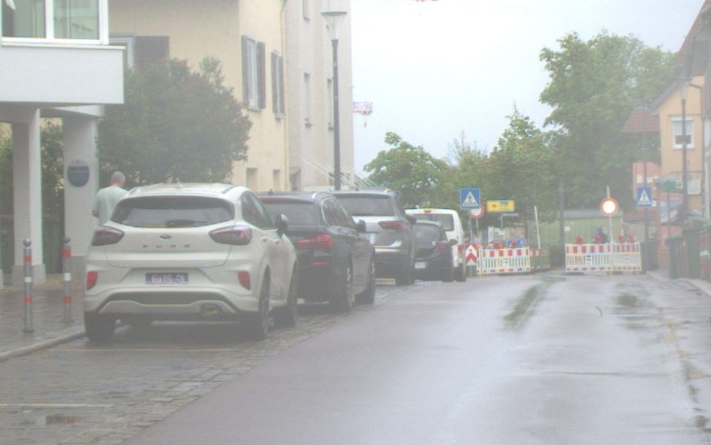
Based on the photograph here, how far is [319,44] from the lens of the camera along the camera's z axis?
221 ft

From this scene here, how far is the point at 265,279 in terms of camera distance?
24711mm

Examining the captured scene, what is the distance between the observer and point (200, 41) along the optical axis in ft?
184

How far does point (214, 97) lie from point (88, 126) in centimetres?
238

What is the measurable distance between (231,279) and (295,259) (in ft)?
5.19

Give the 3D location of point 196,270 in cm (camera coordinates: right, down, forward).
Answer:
(-151, 45, 2457)

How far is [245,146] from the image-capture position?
47724 millimetres

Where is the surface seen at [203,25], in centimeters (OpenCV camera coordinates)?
(-330, -424, 5617)

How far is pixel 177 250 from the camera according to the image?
80.9 feet

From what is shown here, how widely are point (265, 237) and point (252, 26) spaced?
31.7m

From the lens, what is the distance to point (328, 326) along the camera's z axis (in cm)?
2740

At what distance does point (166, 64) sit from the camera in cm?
4832

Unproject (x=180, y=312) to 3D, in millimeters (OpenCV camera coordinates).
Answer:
(-1670, 853, 24700)

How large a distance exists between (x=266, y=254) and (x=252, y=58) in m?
31.6

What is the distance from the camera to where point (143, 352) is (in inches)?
933

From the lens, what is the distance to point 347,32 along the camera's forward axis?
71.0 m
